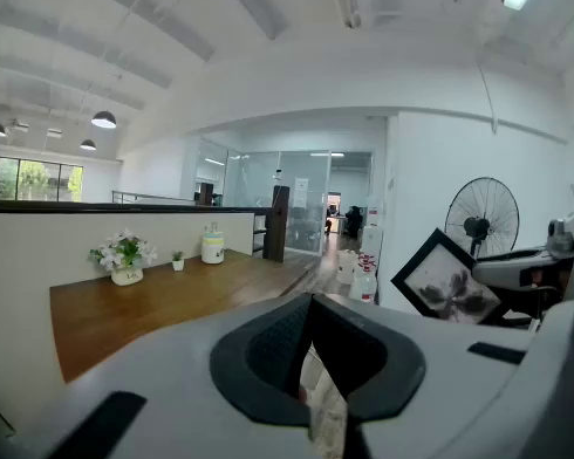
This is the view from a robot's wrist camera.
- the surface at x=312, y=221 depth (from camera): 3.86 metres.
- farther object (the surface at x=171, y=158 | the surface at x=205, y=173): The surface at x=205, y=173.
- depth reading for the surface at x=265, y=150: 4.08 metres.
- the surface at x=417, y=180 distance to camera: 1.27 metres.
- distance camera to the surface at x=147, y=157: 3.49 metres.
